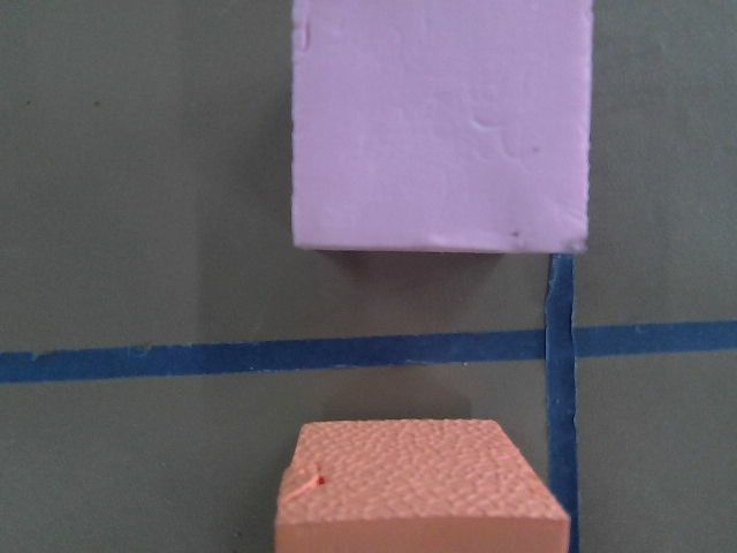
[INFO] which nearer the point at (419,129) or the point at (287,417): the point at (419,129)
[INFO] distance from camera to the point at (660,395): 6.9 inches
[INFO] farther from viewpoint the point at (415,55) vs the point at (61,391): the point at (61,391)
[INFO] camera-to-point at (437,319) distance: 6.7 inches
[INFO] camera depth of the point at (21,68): 6.4 inches
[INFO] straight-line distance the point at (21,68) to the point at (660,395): 8.9 inches
